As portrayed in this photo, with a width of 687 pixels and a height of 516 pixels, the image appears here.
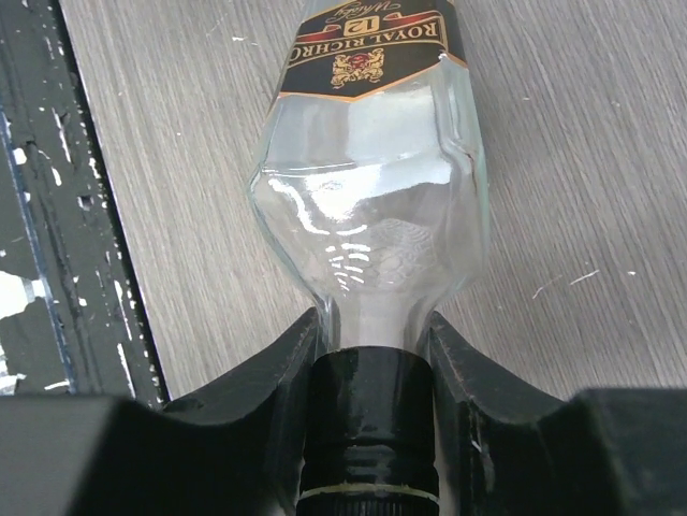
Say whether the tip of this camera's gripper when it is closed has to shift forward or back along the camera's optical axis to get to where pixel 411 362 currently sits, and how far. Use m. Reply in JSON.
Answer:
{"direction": "back", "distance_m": 0.036}

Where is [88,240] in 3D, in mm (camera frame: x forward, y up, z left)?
(327, 12, 171)

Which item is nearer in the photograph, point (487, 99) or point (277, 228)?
point (277, 228)

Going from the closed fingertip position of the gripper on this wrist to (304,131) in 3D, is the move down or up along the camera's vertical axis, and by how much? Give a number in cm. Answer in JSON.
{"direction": "up", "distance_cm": 5.4}

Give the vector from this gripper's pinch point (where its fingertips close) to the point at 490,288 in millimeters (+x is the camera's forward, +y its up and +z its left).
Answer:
(111, 2, -75)

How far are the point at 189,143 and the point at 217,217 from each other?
0.173ft

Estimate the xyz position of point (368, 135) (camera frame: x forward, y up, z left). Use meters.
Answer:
(0.122, 0.032, -0.007)

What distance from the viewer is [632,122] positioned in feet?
0.795

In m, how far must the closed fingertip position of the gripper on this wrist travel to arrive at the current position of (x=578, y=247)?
0.159

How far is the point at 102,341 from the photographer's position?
1.057 feet

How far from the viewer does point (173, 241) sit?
31.1cm

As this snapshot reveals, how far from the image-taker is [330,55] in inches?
5.77

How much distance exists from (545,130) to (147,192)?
0.253 m

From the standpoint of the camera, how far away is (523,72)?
0.258m

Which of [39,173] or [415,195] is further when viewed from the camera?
[39,173]

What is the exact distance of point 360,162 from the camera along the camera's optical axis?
0.119 m

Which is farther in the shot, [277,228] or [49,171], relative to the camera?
[49,171]

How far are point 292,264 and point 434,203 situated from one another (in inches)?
1.62

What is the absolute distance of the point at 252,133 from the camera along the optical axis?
0.982ft

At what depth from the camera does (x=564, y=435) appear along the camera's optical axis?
41 mm

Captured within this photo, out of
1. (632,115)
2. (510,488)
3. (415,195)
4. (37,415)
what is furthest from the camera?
(632,115)

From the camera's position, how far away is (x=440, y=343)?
0.367 feet

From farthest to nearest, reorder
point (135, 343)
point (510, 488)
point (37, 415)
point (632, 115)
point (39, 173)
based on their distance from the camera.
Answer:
point (39, 173) → point (135, 343) → point (632, 115) → point (510, 488) → point (37, 415)

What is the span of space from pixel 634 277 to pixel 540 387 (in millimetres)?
79

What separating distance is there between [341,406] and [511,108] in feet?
0.712

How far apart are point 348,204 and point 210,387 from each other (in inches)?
2.15

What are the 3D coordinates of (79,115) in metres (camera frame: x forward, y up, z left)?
(0.332, 0.097, 0.179)
